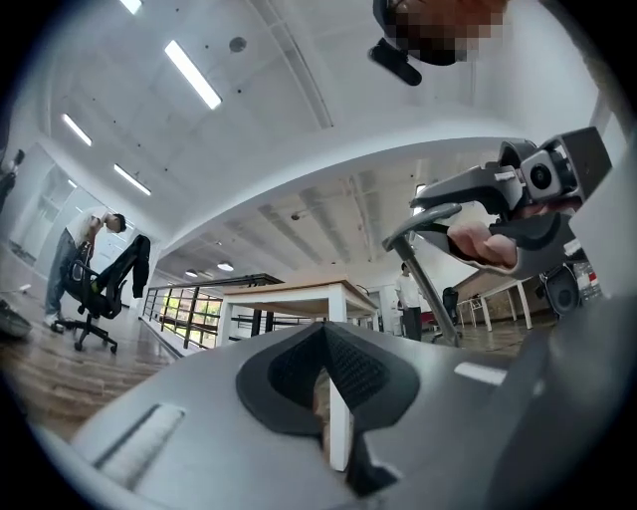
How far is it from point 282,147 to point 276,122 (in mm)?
1196

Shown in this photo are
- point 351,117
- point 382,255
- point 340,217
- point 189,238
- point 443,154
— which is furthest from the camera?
point 382,255

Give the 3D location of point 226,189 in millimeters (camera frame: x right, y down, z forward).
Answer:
(-4992, -3256, 6454)

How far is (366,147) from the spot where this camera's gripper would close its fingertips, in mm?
4944

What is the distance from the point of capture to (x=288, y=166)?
487.5cm

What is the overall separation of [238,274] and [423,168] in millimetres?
20829

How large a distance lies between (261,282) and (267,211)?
8360 mm

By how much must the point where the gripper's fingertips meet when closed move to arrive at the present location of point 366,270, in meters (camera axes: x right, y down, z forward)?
(4.507, 1.733, 15.807)

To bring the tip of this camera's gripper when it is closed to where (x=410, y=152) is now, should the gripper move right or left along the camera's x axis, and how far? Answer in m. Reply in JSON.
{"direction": "right", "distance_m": 2.326}

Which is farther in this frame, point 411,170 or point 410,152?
point 411,170

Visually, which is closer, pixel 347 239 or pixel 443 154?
pixel 443 154

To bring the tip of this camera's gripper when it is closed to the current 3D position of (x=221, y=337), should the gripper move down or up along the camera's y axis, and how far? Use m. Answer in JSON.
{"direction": "down", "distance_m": 1.038}

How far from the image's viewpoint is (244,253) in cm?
1436.1

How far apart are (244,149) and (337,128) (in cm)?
466.5

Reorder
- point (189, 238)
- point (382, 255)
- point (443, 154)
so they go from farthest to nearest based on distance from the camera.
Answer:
point (382, 255) → point (189, 238) → point (443, 154)

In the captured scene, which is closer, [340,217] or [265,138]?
[265,138]

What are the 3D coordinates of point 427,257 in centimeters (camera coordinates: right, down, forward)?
(1106.9, 37.6, 1445.2)

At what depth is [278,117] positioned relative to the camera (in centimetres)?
492.0

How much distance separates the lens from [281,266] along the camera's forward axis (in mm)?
17455

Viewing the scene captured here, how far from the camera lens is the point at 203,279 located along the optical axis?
14.335 metres

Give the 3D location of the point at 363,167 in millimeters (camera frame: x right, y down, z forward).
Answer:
(1096, -2457, 3864)

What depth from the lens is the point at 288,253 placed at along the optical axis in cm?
1559.2

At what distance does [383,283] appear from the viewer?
14798 mm

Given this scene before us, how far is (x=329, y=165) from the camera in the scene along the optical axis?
387.2cm

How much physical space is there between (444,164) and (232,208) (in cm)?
994.1

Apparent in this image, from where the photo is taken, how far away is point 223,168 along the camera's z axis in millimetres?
6777

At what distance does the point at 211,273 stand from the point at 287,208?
13850 mm
